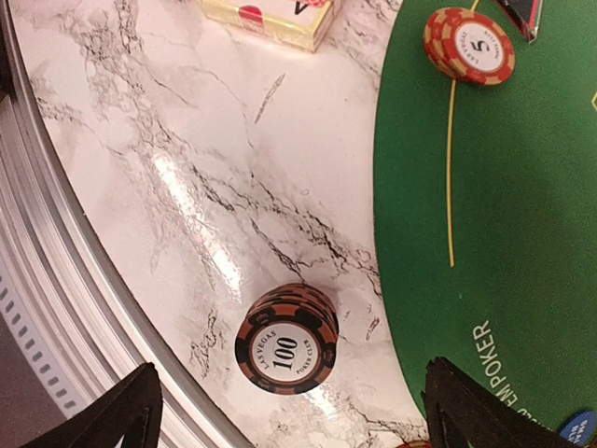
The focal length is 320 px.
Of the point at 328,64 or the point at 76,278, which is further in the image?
the point at 76,278

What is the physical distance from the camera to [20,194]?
165mm

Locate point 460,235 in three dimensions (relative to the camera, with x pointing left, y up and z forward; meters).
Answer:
(-0.083, -0.007, 0.142)

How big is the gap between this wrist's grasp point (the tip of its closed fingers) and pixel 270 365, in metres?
0.03

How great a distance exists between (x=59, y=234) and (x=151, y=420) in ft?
0.46

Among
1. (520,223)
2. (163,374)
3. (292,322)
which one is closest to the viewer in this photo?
(292,322)

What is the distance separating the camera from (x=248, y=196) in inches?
5.97

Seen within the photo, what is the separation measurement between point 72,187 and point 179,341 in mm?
110

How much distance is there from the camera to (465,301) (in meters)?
0.14

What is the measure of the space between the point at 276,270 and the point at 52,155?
0.515 feet

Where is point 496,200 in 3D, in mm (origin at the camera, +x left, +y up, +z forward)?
(-104, 11, 139)

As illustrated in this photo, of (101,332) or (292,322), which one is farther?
(101,332)

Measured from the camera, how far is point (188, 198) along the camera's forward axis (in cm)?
15.4

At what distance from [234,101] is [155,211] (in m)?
0.07

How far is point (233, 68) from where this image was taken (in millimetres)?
148

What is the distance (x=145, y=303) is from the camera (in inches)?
6.31

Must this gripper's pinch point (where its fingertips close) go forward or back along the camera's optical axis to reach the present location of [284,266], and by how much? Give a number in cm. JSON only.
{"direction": "forward", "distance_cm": 5.9}

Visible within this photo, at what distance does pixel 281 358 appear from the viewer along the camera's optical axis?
4.61 inches

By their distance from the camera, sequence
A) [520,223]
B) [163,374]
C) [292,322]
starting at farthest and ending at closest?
[163,374]
[520,223]
[292,322]

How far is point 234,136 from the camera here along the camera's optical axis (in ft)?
0.49

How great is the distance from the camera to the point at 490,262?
0.14 metres

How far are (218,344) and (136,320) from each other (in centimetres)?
5.0

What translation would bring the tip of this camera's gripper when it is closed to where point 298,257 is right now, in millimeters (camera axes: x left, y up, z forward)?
(-3, 35, 58)

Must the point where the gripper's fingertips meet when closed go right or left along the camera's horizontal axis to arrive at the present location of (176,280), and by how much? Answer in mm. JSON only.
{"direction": "left", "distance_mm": 60}

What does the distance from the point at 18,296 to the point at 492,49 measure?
0.33 meters

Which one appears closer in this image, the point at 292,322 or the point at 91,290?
the point at 292,322

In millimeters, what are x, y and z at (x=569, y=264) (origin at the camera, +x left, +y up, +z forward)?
(-162, -25, 137)
